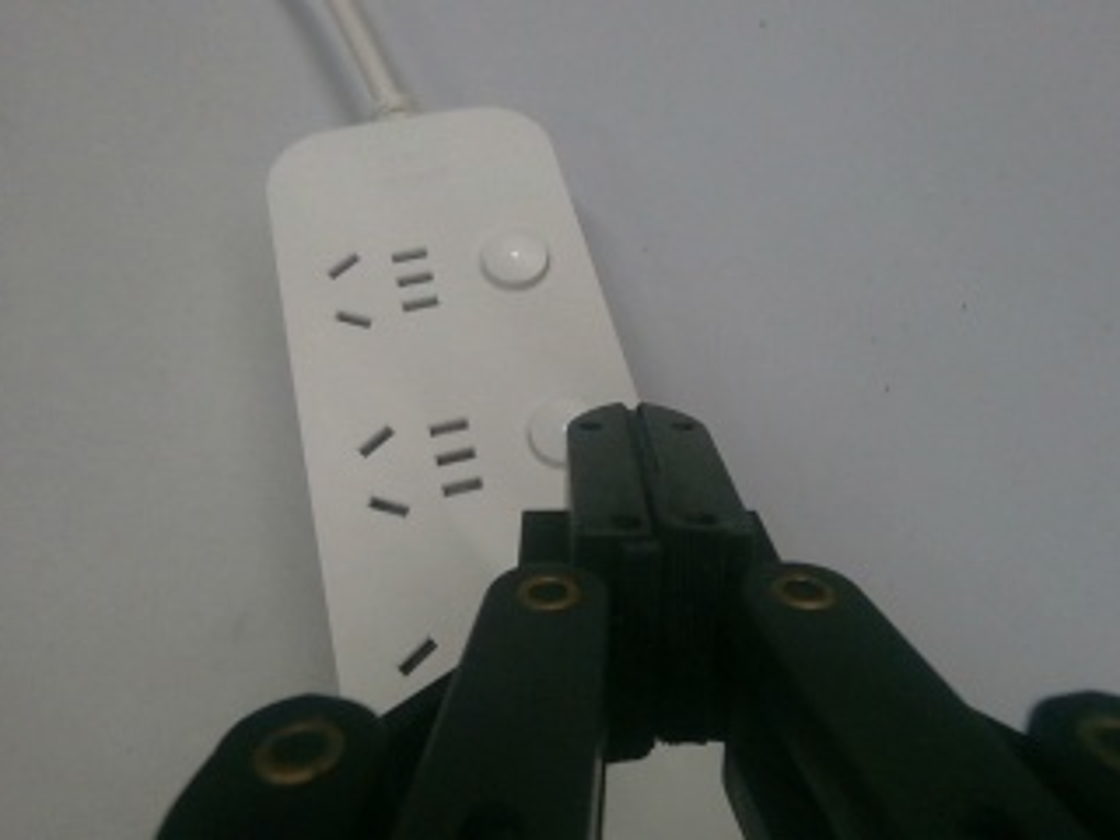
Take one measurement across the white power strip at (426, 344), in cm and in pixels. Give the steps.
Physical size ≈ 6.7 cm
Edges: (293, 365), (611, 316)
Size in the image = sqrt((611 - 293)^2 + (365 - 316)^2) = 322 px
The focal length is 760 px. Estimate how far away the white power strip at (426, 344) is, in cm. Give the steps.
Distance from the camera = focal length * physical size / size in the image = 760 * 6.7 / 322 = 15.8 cm
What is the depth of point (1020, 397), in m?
0.199
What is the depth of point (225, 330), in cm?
19.1
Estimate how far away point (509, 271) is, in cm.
16.5
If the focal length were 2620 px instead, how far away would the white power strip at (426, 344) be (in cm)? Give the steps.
Distance from the camera = focal length * physical size / size in the image = 2620 * 6.7 / 322 = 54.5 cm
